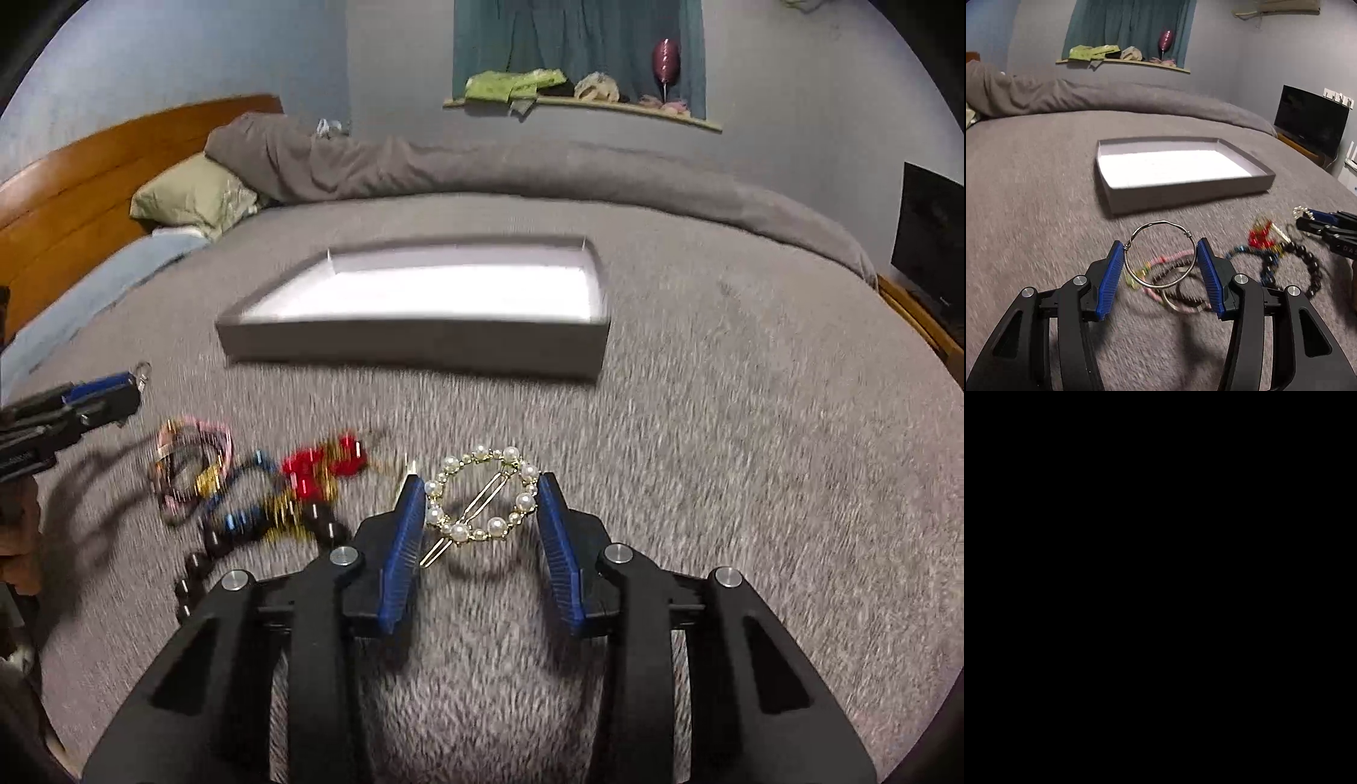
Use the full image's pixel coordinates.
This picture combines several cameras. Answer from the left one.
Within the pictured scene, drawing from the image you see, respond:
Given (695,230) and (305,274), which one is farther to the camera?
(695,230)

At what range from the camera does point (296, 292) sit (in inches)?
13.70

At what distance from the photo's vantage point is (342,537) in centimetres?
12.5

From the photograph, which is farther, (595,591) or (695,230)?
(695,230)

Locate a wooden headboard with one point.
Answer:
(73, 200)

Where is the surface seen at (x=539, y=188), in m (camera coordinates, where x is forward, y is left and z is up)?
(0.661, -0.125, 0.421)

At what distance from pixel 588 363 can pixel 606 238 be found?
1.082 feet

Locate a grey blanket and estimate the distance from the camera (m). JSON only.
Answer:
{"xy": [724, 459], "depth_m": 0.152}

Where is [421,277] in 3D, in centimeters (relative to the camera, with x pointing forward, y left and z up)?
(35.6, 5.6, 11.8)

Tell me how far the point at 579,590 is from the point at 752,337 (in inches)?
11.04

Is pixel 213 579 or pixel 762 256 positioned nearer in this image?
pixel 213 579

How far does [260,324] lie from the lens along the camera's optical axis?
0.748 ft

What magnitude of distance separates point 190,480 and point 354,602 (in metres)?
0.176

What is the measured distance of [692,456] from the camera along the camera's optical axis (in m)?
0.157

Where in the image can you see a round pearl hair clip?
(483, 459)

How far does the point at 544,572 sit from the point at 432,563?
0.041 metres

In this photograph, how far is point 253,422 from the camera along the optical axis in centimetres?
20.1

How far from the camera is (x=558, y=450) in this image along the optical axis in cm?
16.8

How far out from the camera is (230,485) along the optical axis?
164mm

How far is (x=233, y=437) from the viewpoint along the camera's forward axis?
0.631ft
